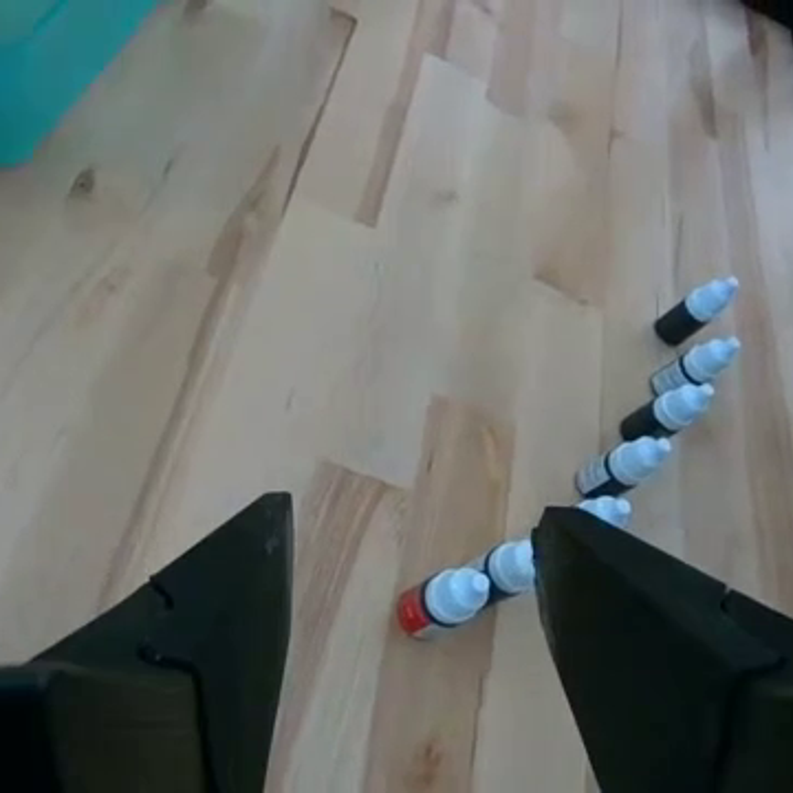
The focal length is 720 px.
In a top-to-bottom list of what's in the photo, would the white round cap at (454, 595) be placed after the small white-capped bottle at (617, 470)? -> yes
Sweeping a sheet leftward across the whole view, which ends up covered first: the white round cap at (454, 595) or the small white-capped bottle at (617, 470)? -> the small white-capped bottle
Sweeping the gripper from the image's right edge toward its left edge, which object does it meet first, the small white-capped bottle at (617, 470) or the white round cap at (454, 595)? -> the small white-capped bottle
